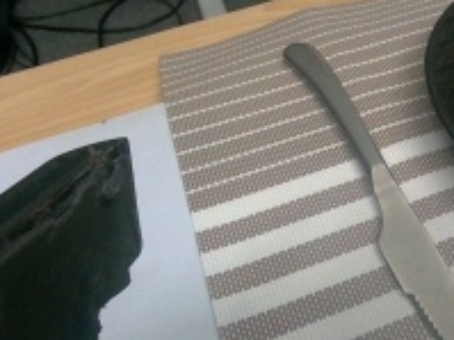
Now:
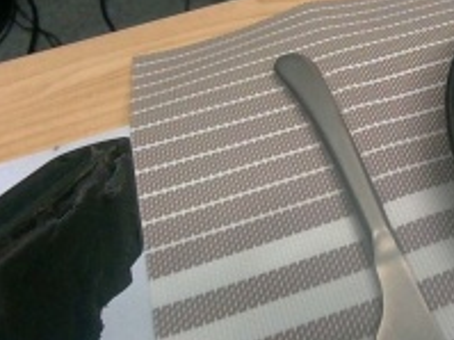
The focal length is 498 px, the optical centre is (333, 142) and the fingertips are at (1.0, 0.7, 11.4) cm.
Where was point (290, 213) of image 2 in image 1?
[303, 160]
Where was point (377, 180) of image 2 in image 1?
[374, 133]
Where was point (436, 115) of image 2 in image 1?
[421, 83]
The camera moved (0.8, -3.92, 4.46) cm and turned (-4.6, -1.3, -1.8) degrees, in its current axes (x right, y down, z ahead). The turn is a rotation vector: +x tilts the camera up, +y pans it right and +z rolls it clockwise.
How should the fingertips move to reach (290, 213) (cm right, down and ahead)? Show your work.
In image 1: (303, 160)
Lens distortion: small
Without the rotation = (303, 160) rotated by (4.6, 1.3, 1.8) degrees = (314, 119)
Disparity in y = 119 − 213 = -94 px
Pixels from centre = 119 − 142 = -23 px
Depth = (focal length × move down − pixels from centre × move ahead) ÷ disparity = (498 × (-3.92) − (-23) × 4.46) ÷ (-94) = (-1952.16 − (-102.58)) ÷ (-94) = -1849.58 ÷ (-94) = 19.7 cm
Right of the camera = (x − centre x) × depth ÷ focal length = (290 − 333) × 19.7 ÷ 498 = -1.7 cm
Down from the camera = (y − centre y) × depth ÷ focal length = (213 − 142) × 19.7 ÷ 498 = 2.8 cm
From the fingertips = (right, down, depth) − fingertips = (-1.7, 2.8, 19.7) − (1.0, 0.7, 11.4) = (-2.7, 2.1, 8.3) cm
Is that point where the fingertips would close? no
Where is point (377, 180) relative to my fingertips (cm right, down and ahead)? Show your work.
In image 1: (374, 133)
Lens distortion: small
Without the rotation = (374, 133) rotated by (4.6, 1.3, 1.8) degrees = (387, 94)
Disparity in y = 94 − 180 = -86 px
Pixels from centre = 94 − 142 = -48 px
Depth = (focal length × move down − pixels from centre × move ahead) ÷ disparity = (498 × (-3.92) − (-48) × 4.46) ÷ (-86) = (-1952.16 − (-214.08)) ÷ (-86) = -1738.08 ÷ (-86) = 20.2 cm
Right of the camera = (x − centre x) × depth ÷ focal length = (377 − 333) × 20.2 ÷ 498 = 1.8 cm
Down from the camera = (y − centre y) × depth ÷ focal length = (180 − 142) × 20.2 ÷ 498 = 1.5 cm
From the fingertips = (right, down, depth) − fingertips = (1.8, 1.5, 20.2) − (1.0, 0.7, 11.4) = (0.8, 0.8, 8.8) cm
Is that point where the fingertips would close? no
